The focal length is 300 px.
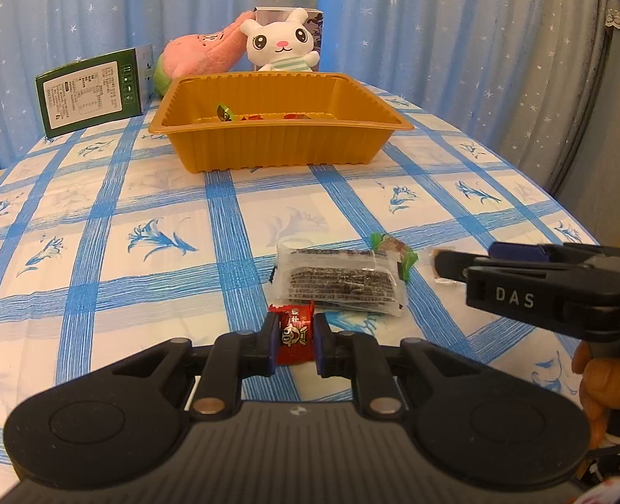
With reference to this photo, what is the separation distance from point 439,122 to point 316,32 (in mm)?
313

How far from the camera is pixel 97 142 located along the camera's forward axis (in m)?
0.353

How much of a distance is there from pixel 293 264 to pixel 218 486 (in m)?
0.162

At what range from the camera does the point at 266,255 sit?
0.227 meters

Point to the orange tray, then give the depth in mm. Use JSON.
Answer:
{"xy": [281, 142], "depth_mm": 295}

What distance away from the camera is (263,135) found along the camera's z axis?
0.280 meters

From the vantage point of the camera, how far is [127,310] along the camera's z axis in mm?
174

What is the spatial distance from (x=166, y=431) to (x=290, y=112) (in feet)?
1.541

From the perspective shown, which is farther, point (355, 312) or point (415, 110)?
point (415, 110)

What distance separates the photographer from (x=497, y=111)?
88.6cm

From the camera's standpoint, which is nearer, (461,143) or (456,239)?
(456,239)

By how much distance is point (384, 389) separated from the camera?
0.067m

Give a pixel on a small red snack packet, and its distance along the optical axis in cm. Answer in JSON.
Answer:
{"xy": [296, 334], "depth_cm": 14.4}

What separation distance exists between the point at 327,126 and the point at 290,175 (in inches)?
2.64

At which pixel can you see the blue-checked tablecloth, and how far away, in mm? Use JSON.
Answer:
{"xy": [144, 233], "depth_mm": 229}

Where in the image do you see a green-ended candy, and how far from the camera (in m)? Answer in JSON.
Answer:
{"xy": [392, 248], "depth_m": 0.220}

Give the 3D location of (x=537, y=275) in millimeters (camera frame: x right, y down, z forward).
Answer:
(103, 11, 107)

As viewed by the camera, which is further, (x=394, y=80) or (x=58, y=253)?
(x=394, y=80)

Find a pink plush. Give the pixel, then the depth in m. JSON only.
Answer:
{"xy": [201, 51], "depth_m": 0.464}

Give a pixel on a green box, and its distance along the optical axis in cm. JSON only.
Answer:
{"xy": [90, 96], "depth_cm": 37.0}

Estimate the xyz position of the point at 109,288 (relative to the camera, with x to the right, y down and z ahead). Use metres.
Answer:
(-0.146, 0.027, 0.184)

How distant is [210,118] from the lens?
0.409 metres

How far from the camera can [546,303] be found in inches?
3.82
